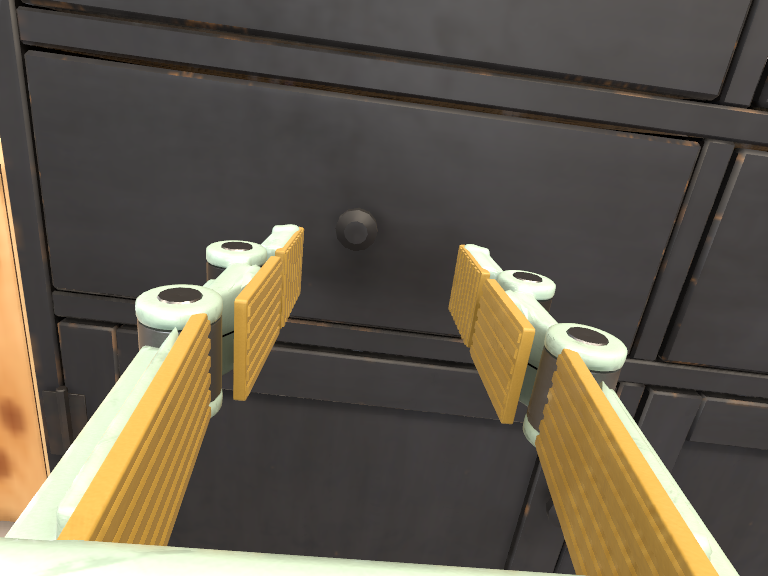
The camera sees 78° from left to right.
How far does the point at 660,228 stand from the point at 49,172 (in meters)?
0.403

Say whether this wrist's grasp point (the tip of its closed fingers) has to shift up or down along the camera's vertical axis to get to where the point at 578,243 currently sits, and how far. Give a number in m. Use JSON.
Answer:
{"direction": "up", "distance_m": 0.029}

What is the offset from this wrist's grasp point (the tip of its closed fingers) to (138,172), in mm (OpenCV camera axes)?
(-157, -74, 108)

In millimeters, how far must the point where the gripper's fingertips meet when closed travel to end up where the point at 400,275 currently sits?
133

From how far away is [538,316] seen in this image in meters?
0.148

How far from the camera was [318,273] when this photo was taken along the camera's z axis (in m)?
0.332

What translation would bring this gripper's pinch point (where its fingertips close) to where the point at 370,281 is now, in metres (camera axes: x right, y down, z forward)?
(-0.007, -0.004, 0.134)

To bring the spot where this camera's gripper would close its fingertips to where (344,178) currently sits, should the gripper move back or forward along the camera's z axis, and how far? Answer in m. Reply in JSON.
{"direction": "forward", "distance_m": 0.109}

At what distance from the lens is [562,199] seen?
313mm

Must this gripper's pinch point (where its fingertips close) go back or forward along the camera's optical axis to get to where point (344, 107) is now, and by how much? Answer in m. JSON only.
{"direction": "forward", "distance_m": 0.094}

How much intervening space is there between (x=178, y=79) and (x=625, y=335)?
346 mm

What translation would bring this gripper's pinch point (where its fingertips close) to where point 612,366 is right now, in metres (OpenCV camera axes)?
(0.061, 0.021, -0.078)

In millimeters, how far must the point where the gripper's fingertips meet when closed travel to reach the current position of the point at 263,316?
63

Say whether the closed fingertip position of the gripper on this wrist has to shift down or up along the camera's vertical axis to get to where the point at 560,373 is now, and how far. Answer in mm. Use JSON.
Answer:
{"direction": "down", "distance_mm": 23}

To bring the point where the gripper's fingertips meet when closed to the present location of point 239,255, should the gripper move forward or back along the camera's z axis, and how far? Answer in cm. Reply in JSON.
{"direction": "back", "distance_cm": 3.7}

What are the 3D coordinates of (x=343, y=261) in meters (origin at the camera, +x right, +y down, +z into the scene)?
(-0.028, -0.018, 0.329)

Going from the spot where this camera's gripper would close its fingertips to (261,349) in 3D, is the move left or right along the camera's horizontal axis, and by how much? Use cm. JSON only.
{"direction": "left", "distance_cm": 3.7}

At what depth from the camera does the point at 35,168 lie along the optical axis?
0.312 m

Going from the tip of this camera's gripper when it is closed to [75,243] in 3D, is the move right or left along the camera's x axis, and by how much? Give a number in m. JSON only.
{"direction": "left", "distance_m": 0.208}

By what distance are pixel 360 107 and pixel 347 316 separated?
141mm
